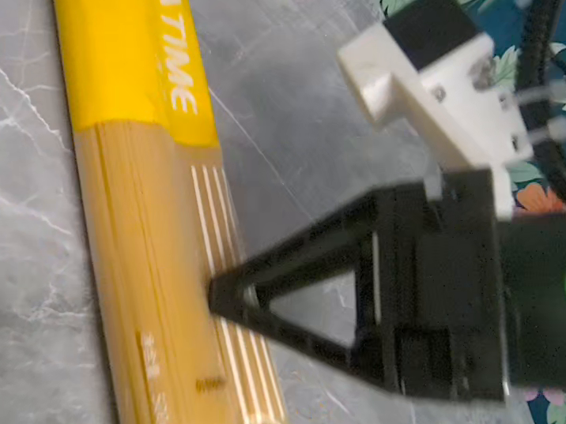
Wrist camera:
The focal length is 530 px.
Operator: Find the depth of the point at (563, 139). Use centimetres. Just the number.
Robot: 22.5
Operator: how far apart the point at (563, 139) and the point at (267, 0)
Use centimetres. Just the number.
Robot: 26.6
Operator: Can you tell how far the point at (332, 2) is from the camera? Use centimetres. Just the number.
Robot: 55.6
Operator: Now determine: the point at (167, 362) or the point at (267, 0), which is farther from the camera?
Robot: point at (267, 0)
Operator: Depth ordering question: the point at (465, 368) in front of the point at (469, 74) relative to the camera? Yes or no?
Robot: Yes.
